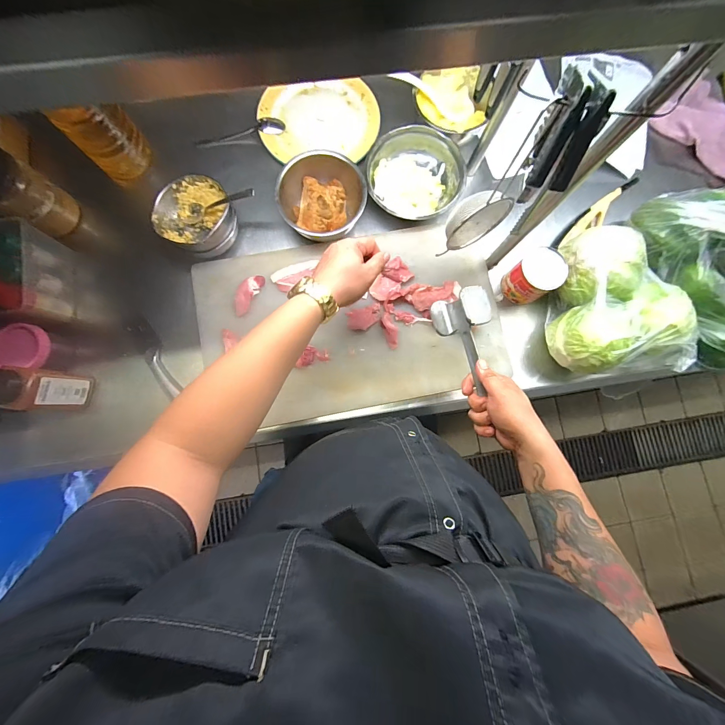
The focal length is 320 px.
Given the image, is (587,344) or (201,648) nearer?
(201,648)

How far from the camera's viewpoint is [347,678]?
0.151 meters

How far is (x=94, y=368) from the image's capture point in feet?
2.110

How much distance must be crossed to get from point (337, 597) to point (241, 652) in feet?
0.170

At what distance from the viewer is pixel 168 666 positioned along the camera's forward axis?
5.60 inches

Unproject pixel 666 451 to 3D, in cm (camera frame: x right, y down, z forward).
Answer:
(152.6, 44.9, 159.7)

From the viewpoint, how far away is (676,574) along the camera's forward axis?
4.847ft

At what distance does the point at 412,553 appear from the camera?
23.7cm

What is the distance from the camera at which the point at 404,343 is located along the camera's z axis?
0.646 m

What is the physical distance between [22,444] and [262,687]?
75.8cm

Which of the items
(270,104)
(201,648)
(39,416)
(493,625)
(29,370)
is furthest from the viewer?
(270,104)

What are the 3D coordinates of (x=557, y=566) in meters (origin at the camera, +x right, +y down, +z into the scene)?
(0.246, 0.256, 0.401)

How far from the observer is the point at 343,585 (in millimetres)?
183

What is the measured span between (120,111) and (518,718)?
974 millimetres

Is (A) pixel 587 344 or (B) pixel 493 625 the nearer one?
(B) pixel 493 625

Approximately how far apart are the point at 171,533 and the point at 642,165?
3.546 ft

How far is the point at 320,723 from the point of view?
137 millimetres

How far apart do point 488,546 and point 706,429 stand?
7.119 feet

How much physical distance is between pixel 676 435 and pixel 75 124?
2.499 m

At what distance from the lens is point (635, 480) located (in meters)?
1.552

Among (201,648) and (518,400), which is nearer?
(201,648)

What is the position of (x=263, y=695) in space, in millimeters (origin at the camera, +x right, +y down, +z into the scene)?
(-44, 147, 141)

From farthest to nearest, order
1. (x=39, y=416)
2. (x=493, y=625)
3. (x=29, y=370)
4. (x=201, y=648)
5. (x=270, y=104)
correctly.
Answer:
(x=270, y=104)
(x=39, y=416)
(x=29, y=370)
(x=493, y=625)
(x=201, y=648)
